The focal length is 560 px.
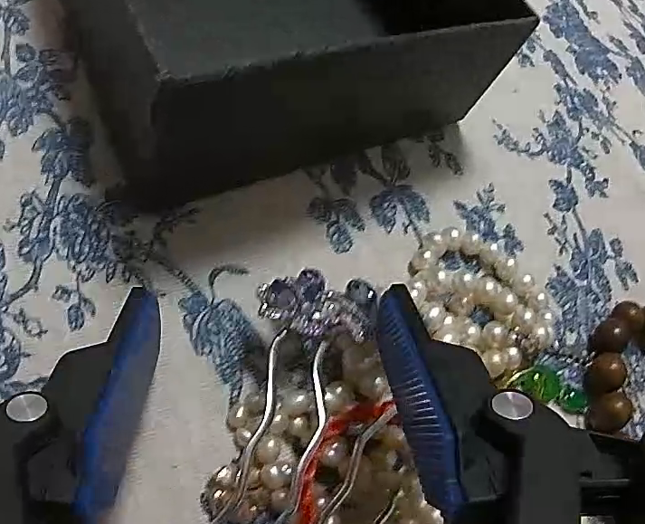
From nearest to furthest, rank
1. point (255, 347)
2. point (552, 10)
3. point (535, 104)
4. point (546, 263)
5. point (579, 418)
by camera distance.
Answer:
point (255, 347) → point (579, 418) → point (546, 263) → point (535, 104) → point (552, 10)

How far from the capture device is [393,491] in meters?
0.128

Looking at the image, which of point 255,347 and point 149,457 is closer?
point 149,457

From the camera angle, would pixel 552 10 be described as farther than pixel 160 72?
Yes

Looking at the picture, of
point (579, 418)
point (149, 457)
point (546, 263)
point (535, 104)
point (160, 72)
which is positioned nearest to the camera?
point (160, 72)

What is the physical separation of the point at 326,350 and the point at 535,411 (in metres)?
0.071

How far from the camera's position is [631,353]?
190 mm

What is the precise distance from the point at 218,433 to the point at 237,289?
40 millimetres

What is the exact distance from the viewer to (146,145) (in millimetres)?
119

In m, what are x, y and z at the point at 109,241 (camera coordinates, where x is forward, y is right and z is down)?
(0.141, -0.056, -0.004)

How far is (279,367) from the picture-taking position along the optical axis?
143 mm

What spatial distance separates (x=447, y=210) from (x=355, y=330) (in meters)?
0.064

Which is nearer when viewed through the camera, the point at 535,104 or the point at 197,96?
the point at 197,96

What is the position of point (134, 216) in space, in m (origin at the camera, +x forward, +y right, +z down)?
(0.147, -0.051, -0.012)

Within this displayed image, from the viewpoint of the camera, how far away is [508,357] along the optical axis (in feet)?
0.480

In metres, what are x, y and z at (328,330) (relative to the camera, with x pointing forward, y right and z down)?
(0.145, 0.002, 0.018)

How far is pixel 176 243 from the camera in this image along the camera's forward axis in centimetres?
14.9

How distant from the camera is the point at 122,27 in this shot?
0.353 ft

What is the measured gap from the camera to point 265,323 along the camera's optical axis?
0.148 metres

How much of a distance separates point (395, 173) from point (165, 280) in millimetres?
86

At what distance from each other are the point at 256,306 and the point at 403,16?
13.1 cm

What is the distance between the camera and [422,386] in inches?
3.48
